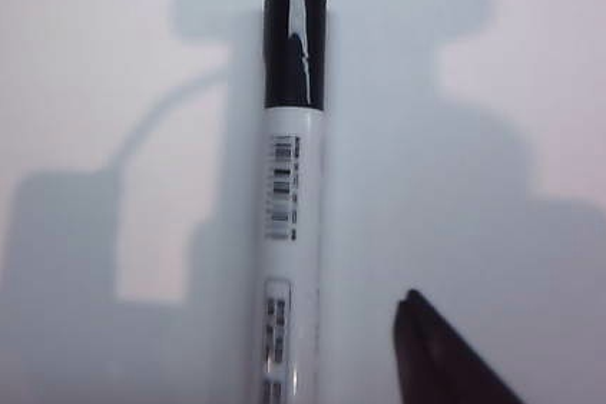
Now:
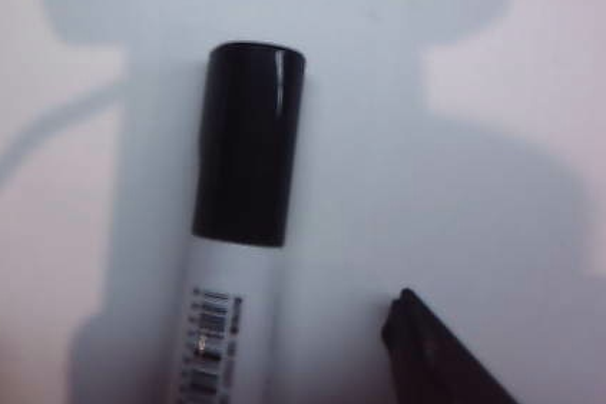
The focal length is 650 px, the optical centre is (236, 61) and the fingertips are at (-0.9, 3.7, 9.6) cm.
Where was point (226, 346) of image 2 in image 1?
[292, 165]
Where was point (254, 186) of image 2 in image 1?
[300, 74]
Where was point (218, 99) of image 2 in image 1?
[273, 24]
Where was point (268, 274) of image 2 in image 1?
[315, 125]
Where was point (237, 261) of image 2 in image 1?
[294, 118]
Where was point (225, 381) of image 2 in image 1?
[294, 185]
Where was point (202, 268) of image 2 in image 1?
[273, 125]
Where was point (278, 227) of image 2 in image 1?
[319, 98]
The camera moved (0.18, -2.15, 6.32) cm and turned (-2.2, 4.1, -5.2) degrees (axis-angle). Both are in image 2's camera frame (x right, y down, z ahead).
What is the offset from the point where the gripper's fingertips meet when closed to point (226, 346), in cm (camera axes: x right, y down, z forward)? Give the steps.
In image 1: (292, 165)
Lens distortion: small
Without the rotation = (292, 165) rotated by (2.2, -4.1, 5.2) degrees = (237, 142)
Parallax in y = 142 - 346 = -204 px
Pixels from centre = 142 - 61 = 81 px
Depth = (focal length * move down - pixels from centre * move ahead) / parallax = (650 * (-2.15) - 81 * 6.32) / (-204) = (-1397.5 - 511.92) / (-204) = -1909.42 / (-204) = 9.4 cm
Right of the camera = (x - centre x) * depth / focal length = (226 - 236) * 9.4 / 650 = -0.1 cm
Down from the camera = (y - centre y) * depth / focal length = (346 - 61) * 9.4 / 650 = 4.1 cm
Offset = (right, down, depth) - fingertips = (-0.1, 4.1, 9.4) - (-0.9, 3.7, 9.6) = (0.8, 0.4, -0.2) cm
Would the fingertips close on that exact spot? yes
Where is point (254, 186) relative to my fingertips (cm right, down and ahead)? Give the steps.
In image 1: (300, 74)
Lens distortion: small
Without the rotation = (300, 74) rotated by (2.2, -4.1, 5.2) degrees = (253, 53)
Parallax in y = 53 - 186 = -133 px
Pixels from centre = 53 - 61 = -8 px
Depth = (focal length * move down - pixels from centre * move ahead) / parallax = (650 * (-2.15) - (-8) * 6.32) / (-133) = (-1397.5 - (-50.56)) / (-133) = -1346.94 / (-133) = 10.1 cm
Right of the camera = (x - centre x) * depth / focal length = (254 - 236) * 10.1 / 650 = 0.3 cm
Down from the camera = (y - centre y) * depth / focal length = (186 - 61) * 10.1 / 650 = 1.9 cm
Offset = (right, down, depth) - fingertips = (0.3, 1.9, 10.1) - (-0.9, 3.7, 9.6) = (1.2, -1.8, 0.5) cm
Would the fingertips close on that exact spot? maybe
